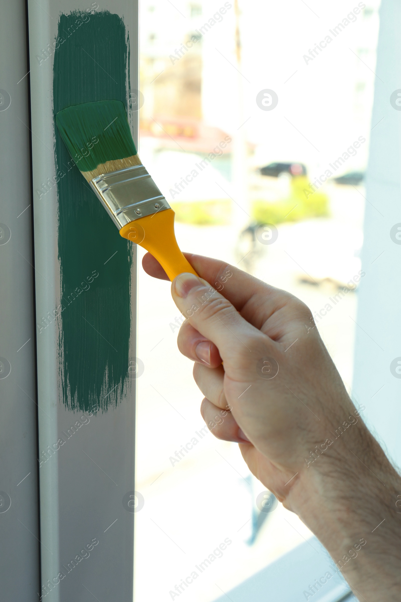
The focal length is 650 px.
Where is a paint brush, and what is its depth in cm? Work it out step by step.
Location: (122, 179)
Edge pixels: (76, 105), (178, 273)
Apparent span = sqrt((178 - 76)^2 + (273 - 105)^2) = 197 px
True span ≈ 12.0 cm
Distance from the camera = focal length * true span / apparent span = 650 * 12.0 / 197 = 39.6 cm
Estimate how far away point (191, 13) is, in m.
0.555
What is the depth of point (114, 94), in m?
0.414
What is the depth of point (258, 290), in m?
0.479
